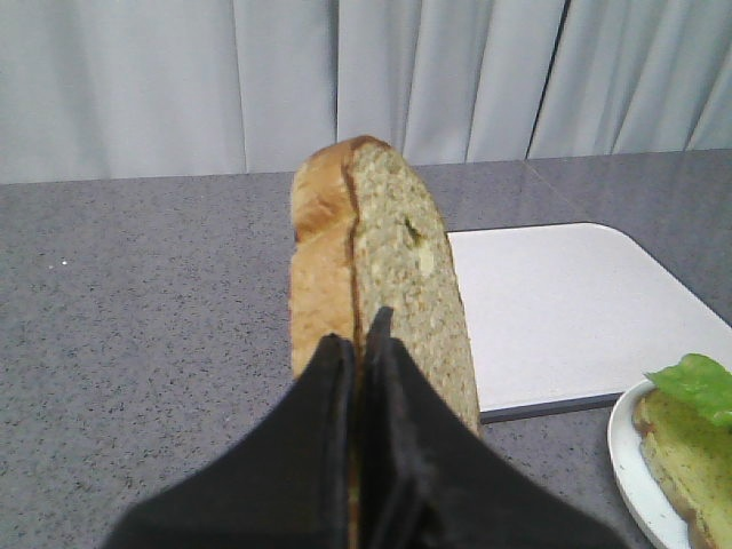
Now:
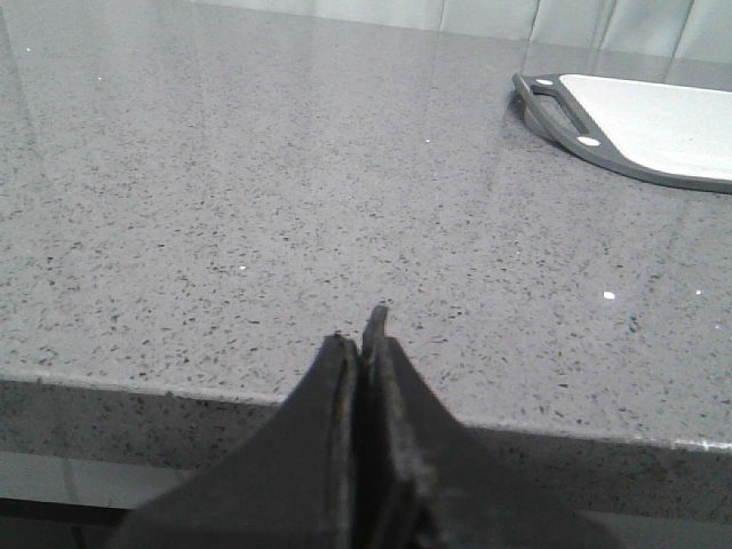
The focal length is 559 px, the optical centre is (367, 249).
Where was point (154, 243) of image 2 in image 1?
out of view
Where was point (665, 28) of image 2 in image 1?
[454, 138]
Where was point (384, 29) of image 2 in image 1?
[188, 182]
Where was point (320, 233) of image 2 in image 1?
out of view
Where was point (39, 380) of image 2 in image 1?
out of view
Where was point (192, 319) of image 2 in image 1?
out of view
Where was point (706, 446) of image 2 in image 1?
out of view
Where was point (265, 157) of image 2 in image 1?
[50, 517]
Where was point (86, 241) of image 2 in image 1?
out of view
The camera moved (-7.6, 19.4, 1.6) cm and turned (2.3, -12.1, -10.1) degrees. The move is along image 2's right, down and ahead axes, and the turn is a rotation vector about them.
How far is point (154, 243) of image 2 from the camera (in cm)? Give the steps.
In image 1: out of view, so can't triangulate
Depth ≈ 24.5 cm
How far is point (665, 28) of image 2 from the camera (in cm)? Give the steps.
In image 1: (454, 138)
Lens distortion: small
Without the rotation = (454, 138) rotated by (-2.3, 12.1, 10.1) degrees = (597, 184)
Shift in y = 184 - 28 = 156 px
Pixels from centre = 184 - 249 = -65 px
Depth = (focal length × move down - pixels from centre × move ahead) / shift = (559 × 19.4 - (-65) × 1.6) / 156 = (10844.6 - (-104)) / 156 = 10948.6 / 156 = 70.2 cm
